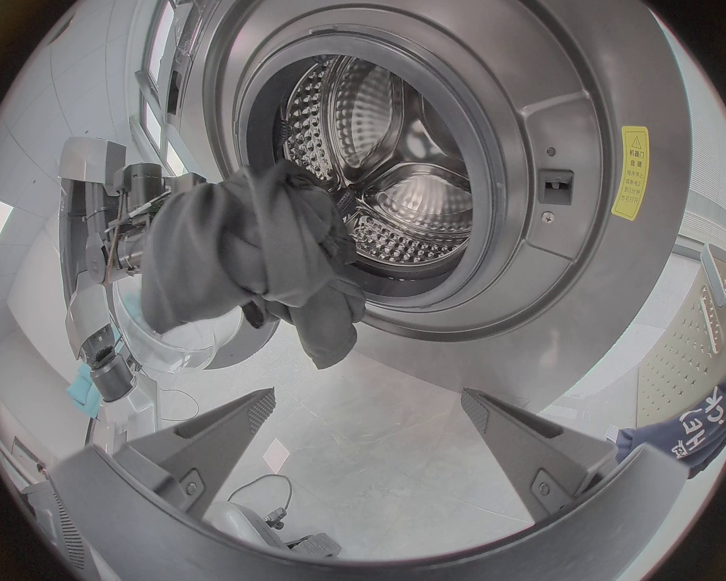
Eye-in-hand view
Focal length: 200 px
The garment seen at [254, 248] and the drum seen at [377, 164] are 44.1 cm apart.
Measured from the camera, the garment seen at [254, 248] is 10.4 cm away.
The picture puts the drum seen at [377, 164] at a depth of 43.1 cm.
